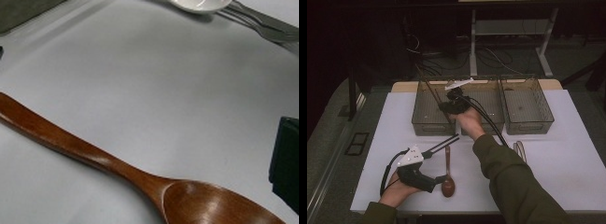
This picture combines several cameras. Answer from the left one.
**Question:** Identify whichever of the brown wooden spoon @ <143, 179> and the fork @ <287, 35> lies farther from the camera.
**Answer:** The fork, by depth.

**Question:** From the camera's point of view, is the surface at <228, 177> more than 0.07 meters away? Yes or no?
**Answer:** Yes

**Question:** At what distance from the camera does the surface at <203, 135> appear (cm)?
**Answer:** It's 19.0 centimeters away.

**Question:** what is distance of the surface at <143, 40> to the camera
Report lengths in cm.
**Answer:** Approximately 24.9 centimeters.

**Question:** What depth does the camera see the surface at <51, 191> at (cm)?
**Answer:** I'd say 13.8 centimeters.

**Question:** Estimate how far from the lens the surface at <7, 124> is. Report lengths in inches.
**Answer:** It's about 6.2 inches away.

